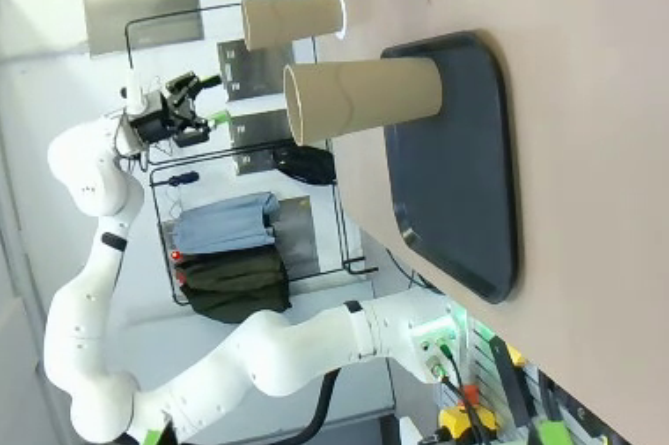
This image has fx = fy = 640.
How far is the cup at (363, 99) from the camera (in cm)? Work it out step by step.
Actual size ≈ 6.8 cm
Edges: (360, 62), (366, 127)
Apparent size = √((366 - 360)² + (127 - 62)²) = 65 px
Depth = focal length × actual size / apparent size = 640 × 6.8 / 65 = 67.0 cm
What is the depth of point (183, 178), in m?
4.201
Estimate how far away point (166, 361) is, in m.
4.559
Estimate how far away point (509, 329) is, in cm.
62.2
